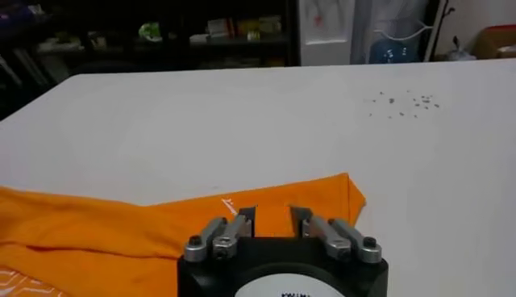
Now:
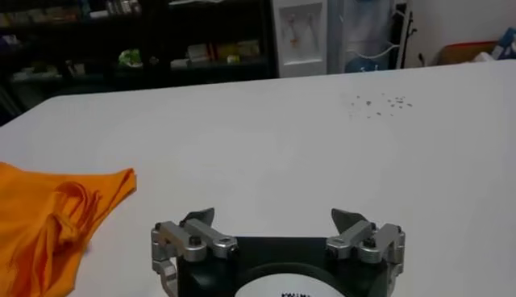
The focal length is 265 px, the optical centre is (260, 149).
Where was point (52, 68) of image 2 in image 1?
[75, 39]
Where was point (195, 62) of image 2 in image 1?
[215, 38]
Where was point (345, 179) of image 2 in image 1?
[361, 185]
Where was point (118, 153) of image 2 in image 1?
[136, 140]
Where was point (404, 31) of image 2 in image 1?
[440, 9]
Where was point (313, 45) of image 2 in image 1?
[338, 24]
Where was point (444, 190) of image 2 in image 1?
[465, 206]
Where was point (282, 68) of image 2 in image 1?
[304, 49]
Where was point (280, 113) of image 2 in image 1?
[298, 106]
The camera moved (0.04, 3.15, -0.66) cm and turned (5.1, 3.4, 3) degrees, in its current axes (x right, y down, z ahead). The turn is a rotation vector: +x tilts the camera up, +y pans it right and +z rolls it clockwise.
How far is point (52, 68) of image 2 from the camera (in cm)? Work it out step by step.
Match in image 1: (75, 39)
Lens distortion: small
Corrected for the turn = (75, 39) rotated by (-5.1, -3.4, -3) degrees = (52, 72)
Disparity in y = 72 - 68 = 4 px, too small to triangulate
Depth by eye ≈ 217.8 cm
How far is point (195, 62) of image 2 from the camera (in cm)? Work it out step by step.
Match in image 1: (215, 38)
Lens distortion: small
Corrected for the turn = (215, 38) rotated by (-5.1, -3.4, -3) degrees = (195, 66)
Disparity in y = 66 - 62 = 4 px, too small to triangulate
Depth by eye ≈ 191.2 cm
